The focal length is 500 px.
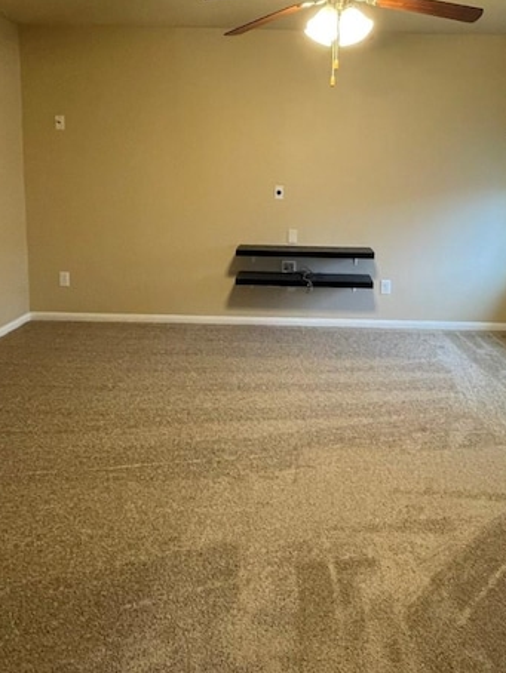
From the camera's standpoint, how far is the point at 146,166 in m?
4.05

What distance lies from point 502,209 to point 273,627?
3474 mm

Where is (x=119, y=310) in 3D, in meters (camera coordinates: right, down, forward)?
(-1.12, -0.28, 4.49)

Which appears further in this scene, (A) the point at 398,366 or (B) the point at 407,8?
(A) the point at 398,366

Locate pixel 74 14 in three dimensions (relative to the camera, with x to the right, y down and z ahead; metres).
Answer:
(-1.29, -2.33, 3.33)

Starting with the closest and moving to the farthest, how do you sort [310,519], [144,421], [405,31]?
[310,519] < [144,421] < [405,31]

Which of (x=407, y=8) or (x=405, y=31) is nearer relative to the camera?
(x=407, y=8)

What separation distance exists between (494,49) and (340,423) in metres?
3.12

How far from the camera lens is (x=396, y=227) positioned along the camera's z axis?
4.00 meters

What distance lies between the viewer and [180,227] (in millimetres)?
4194

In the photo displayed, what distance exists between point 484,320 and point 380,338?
0.98m

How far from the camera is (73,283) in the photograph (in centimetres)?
446

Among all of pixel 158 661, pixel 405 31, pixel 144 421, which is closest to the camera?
pixel 158 661

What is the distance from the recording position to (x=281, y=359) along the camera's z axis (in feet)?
12.0

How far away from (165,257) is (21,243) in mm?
1192

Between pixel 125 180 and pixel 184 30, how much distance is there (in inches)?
51.5

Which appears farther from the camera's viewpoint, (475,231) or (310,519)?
(475,231)

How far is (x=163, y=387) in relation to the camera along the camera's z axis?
330cm

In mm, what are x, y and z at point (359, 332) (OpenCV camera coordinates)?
(899, -72, 4167)

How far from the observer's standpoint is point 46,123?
402cm

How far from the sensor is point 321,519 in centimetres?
217

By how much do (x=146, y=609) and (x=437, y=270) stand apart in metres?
3.24

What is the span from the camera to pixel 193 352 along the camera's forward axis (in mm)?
3826
